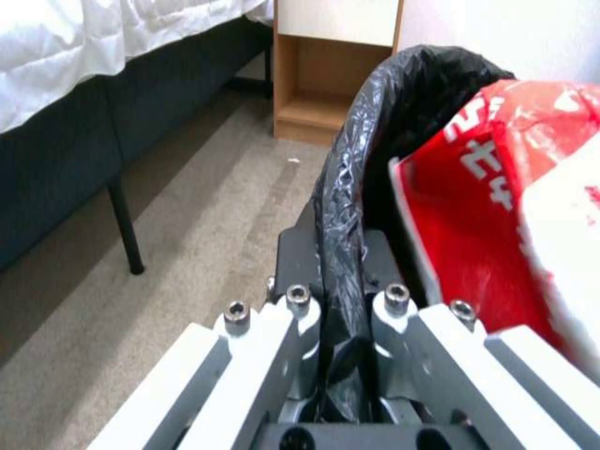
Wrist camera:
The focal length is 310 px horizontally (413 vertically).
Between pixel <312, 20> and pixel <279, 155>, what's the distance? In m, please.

0.34 m

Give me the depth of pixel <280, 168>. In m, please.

1.00 m

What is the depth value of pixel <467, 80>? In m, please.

0.17 m

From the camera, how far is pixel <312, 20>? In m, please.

0.95 m

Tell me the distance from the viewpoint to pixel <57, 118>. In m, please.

0.41 m

